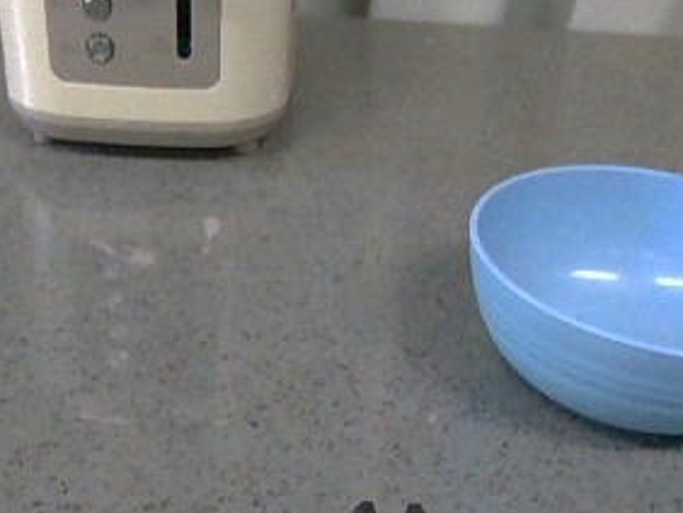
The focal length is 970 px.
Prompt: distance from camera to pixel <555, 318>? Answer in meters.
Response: About 0.308 m.

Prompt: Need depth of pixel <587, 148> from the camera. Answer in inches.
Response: Pixel <587, 148> sits about 22.9 in away.

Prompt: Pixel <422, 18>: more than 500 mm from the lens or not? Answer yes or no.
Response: yes

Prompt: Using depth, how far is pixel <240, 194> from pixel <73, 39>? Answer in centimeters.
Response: About 11.2 cm apart.

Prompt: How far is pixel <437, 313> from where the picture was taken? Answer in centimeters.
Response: About 40.8 cm from the camera.

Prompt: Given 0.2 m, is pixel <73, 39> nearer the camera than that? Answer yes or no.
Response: no

